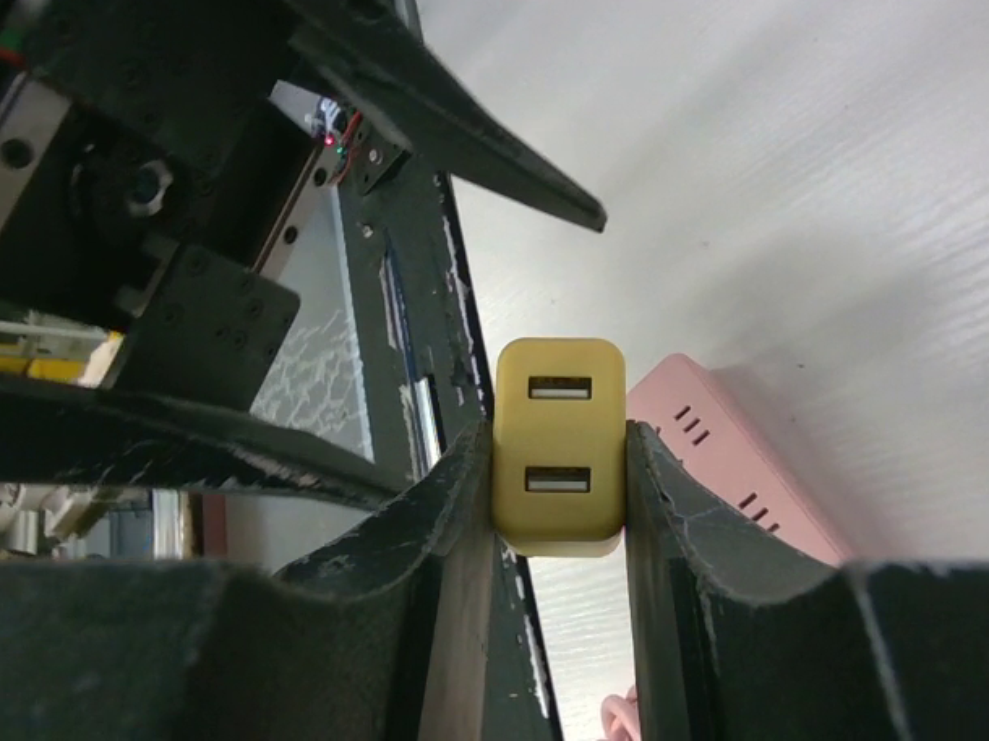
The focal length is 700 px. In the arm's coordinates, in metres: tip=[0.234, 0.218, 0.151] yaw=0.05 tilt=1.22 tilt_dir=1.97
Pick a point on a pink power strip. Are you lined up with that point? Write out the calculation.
Pink power strip: pixel (683, 404)
Going straight down, the gripper lands at: (834, 455)
Error right in the image ≈ -0.045 m
Error up in the image ≈ 0.019 m
Image right, in the arm's axes = (cos(yaw), sin(yaw)) = (cos(0.05), sin(0.05)) = (0.999, 0.050)
Image up, in the arm's axes = (-sin(yaw), cos(yaw)) = (-0.050, 0.999)
Move = error right × image right + error up × image up = -0.045 × (0.999, 0.050) + 0.019 × (-0.050, 0.999) = (-0.046, 0.017) m
New position = tip + move = (0.234, 0.218) + (-0.046, 0.017) = (0.188, 0.235) m
Distance to move = √((-0.046)² + 0.017²) = 0.049 m
Lined up (within 0.02 m)? 0.049 ≥ 0.02, so no
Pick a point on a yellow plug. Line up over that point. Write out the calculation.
Yellow plug: pixel (558, 376)
Going straight down, the gripper lands at: (834, 455)
Error right in the image ≈ 0.009 m (measured parallel to the ground, though from here the point appears left of the landing spot)
Error up in the image ≈ 0.010 m
Image right, in the arm's axes = (cos(yaw), sin(yaw)) = (cos(0.05), sin(0.05)) = (0.999, 0.050)
Image up, in the arm's axes = (-sin(yaw), cos(yaw)) = (-0.050, 0.999)
Move = error right × image right + error up × image up = 0.009 × (0.999, 0.050) + 0.010 × (-0.050, 0.999) = (0.008, 0.010) m
New position = tip + move = (0.234, 0.218) + (0.008, 0.010) = (0.242, 0.228) m
Distance to move = √(0.008² + 0.010²) = 0.013 m
Lined up to begin with (within 0.02 m)? 0.013 < 0.02, so yes
